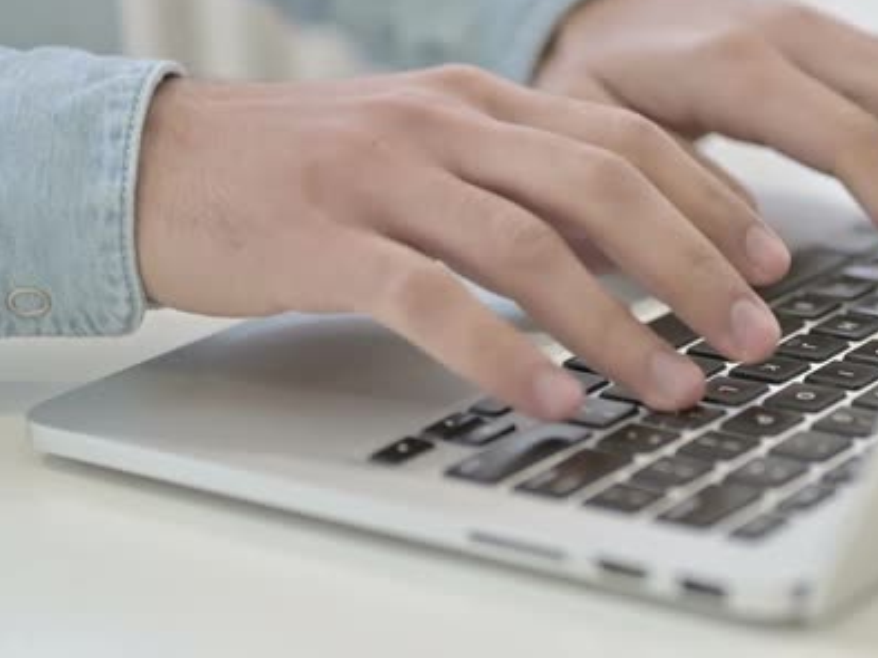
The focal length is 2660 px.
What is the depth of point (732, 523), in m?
0.676
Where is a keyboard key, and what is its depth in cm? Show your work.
Location: (518, 453)
Endpoints: (451, 476), (584, 429)
Size in the image = √((584 - 451)² + (476 - 429)²) = 141 px
Real size ≈ 3.9 cm
Distance = focal length × real size / size in the image = 2660 × 3.9 / 141 = 73.6 cm
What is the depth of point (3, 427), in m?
0.821
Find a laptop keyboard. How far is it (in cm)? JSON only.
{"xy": [736, 422], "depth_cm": 75.1}
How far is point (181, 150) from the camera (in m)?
0.835
